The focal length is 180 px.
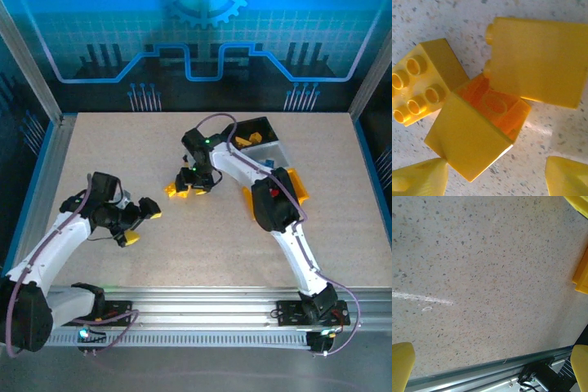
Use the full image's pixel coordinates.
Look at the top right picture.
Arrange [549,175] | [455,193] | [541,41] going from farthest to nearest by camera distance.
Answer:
[455,193]
[549,175]
[541,41]

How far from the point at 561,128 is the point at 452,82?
6.0 cm

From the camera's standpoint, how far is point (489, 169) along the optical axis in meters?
0.13

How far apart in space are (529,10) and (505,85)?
3.4cm

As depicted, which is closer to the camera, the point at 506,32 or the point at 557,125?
the point at 506,32

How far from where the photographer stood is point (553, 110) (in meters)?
0.09

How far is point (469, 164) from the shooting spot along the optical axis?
0.09 metres

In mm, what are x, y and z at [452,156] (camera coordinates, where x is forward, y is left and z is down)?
(89, 18, 29)

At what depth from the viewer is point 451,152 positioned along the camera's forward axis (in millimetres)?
88

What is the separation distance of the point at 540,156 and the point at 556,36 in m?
0.07

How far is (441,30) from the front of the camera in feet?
0.32

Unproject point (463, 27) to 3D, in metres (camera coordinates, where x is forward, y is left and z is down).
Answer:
(0.093, 0.014, -0.036)

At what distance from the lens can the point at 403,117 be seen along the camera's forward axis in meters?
0.10

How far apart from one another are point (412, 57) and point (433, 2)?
0.03 m

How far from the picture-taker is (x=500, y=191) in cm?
13.0

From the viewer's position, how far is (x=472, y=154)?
8.4 centimetres

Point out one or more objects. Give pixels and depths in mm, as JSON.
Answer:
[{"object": "studs-up brick", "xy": [418, 84], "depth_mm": 93}, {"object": "tipped brick", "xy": [469, 142], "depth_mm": 82}]

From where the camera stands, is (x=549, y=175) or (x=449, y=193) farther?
(x=449, y=193)
